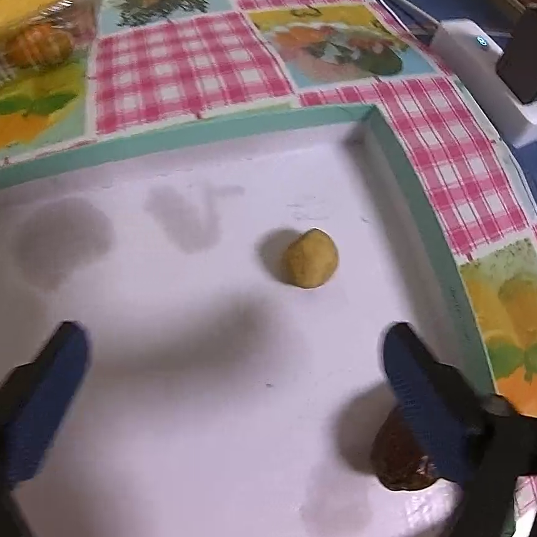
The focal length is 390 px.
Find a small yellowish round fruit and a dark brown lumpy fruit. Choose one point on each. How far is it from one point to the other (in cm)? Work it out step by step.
Small yellowish round fruit: pixel (310, 258), depth: about 15.7 cm
Dark brown lumpy fruit: pixel (400, 456), depth: about 11.5 cm
Offset in the image plane: about 8.0 cm
Depth offset = 15.7 - 11.5 = 4.2 cm
Straight-line distance = sqrt(offset in the image plane^2 + depth offset^2) = sqrt(8.0^2 + 4.2^2) = 9.0 cm
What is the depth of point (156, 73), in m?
0.239
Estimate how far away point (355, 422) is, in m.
0.144
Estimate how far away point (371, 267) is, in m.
0.176
